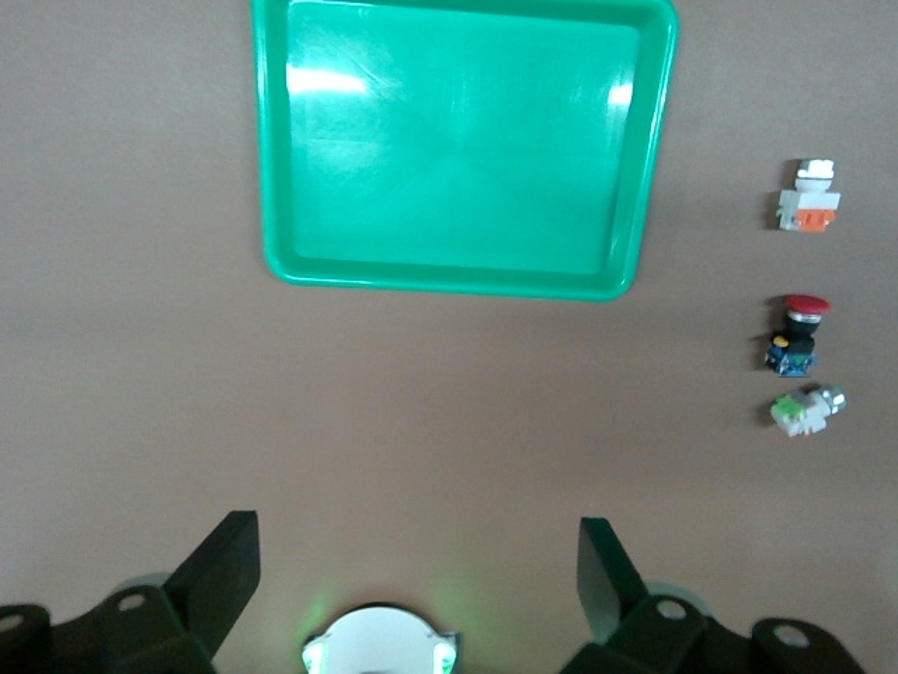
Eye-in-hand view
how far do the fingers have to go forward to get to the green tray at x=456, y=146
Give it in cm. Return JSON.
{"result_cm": 33.3}

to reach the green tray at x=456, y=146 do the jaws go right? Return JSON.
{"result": true}

